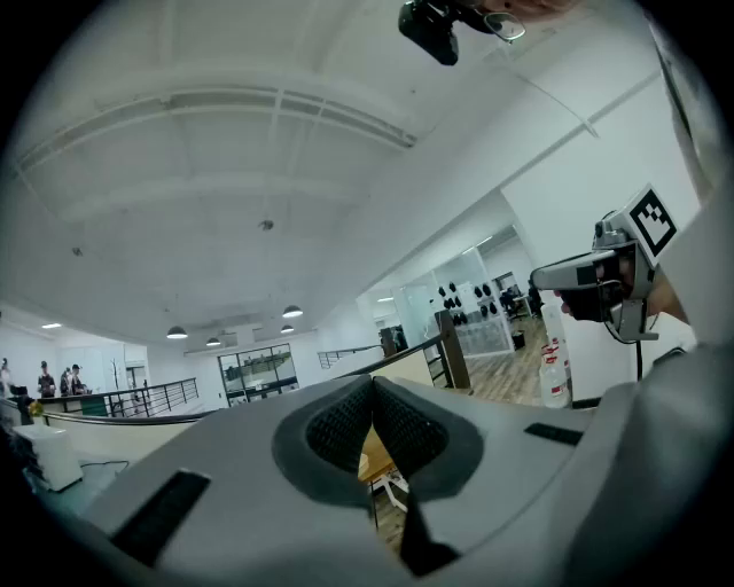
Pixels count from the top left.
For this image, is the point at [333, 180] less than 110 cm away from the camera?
no
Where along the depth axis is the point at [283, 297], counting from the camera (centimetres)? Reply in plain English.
From the lens, the point at [283, 297] is about 512.6 cm away.
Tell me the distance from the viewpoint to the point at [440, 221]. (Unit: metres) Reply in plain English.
The camera sees the point at [440, 221] at a depth of 1.811 m.
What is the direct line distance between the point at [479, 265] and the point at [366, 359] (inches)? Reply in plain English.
Between the point at [479, 265] and the point at [366, 359], the distance is 117.5 in.
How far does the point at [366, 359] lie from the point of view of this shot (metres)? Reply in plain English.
The estimated depth of the point at [366, 359] from the camera is 2.947 m.
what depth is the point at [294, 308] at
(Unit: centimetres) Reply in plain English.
The estimated depth of the point at [294, 308] from the camera is 423.1 cm.
